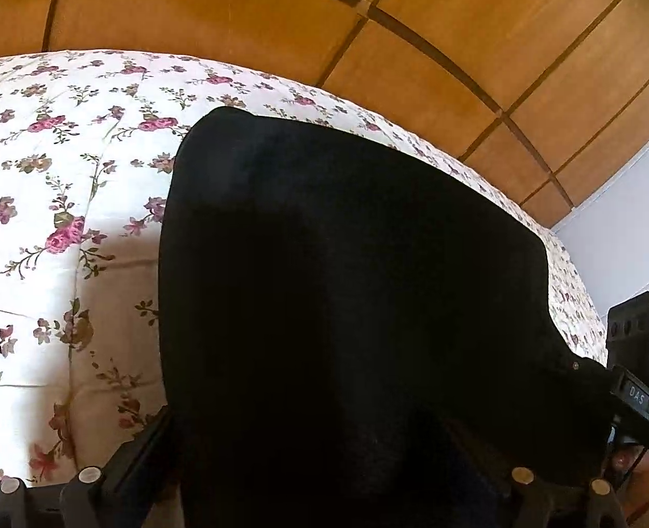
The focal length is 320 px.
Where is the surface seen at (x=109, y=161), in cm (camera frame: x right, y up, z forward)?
(-12.8, 6.8, 15.6)

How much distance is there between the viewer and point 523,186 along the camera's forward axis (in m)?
0.79

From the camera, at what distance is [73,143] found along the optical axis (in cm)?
14.9

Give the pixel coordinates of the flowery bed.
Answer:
[0, 245]

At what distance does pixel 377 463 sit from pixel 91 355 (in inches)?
4.58

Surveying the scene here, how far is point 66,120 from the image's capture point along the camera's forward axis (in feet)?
0.52

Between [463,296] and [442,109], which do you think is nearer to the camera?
[463,296]

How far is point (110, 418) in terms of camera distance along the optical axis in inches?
3.35

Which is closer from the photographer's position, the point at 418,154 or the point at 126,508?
the point at 126,508

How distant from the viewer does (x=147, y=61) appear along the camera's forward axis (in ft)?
0.84

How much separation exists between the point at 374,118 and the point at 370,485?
1.495 ft

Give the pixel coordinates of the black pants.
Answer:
(343,328)

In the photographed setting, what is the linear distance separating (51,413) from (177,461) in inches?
2.05

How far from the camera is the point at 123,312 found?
0.11 m

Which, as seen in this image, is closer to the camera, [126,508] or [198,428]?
[126,508]

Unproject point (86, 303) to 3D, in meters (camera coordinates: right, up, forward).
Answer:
(-0.099, -0.013, 0.106)

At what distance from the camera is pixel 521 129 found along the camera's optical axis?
0.60m

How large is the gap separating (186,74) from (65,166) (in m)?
0.19

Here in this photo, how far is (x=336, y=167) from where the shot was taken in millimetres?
145
